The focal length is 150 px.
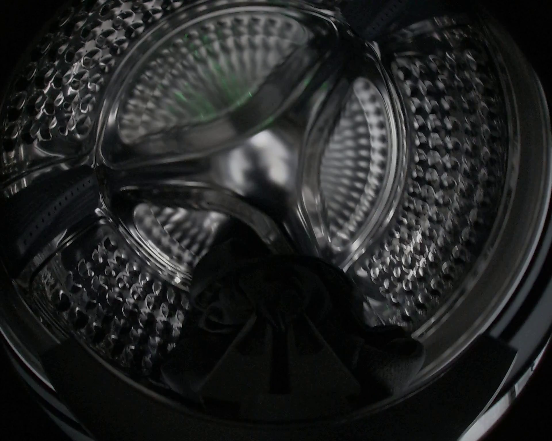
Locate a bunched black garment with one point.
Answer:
(259, 287)

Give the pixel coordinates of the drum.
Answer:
(448, 150)

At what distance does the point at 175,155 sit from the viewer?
15.3 cm

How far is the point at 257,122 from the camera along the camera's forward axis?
144 millimetres

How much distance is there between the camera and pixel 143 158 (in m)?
0.151

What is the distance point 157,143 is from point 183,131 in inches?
1.70

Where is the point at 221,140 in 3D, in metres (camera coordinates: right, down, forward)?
(-0.061, -0.089, 0.149)

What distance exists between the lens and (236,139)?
0.150 metres

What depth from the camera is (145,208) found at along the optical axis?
0.176 metres

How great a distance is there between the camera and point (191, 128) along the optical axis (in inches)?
5.56

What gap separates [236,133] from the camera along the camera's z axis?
0.147 metres

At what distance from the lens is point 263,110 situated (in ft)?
0.453

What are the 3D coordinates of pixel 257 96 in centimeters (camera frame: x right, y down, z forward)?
(-1.9, -13.2, 13.0)

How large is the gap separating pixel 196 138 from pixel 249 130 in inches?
2.47
